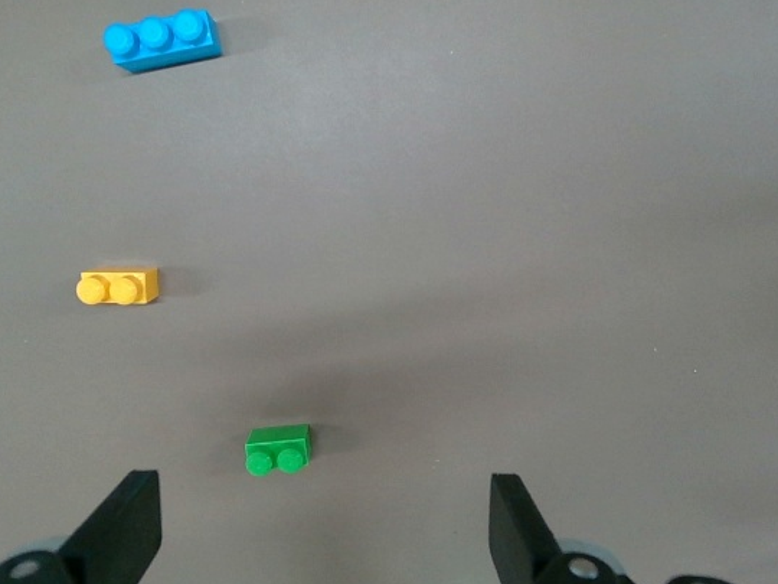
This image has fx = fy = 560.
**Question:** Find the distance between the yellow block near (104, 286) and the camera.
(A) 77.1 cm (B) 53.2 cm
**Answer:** B

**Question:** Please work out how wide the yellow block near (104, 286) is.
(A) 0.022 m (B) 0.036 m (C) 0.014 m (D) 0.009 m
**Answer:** B

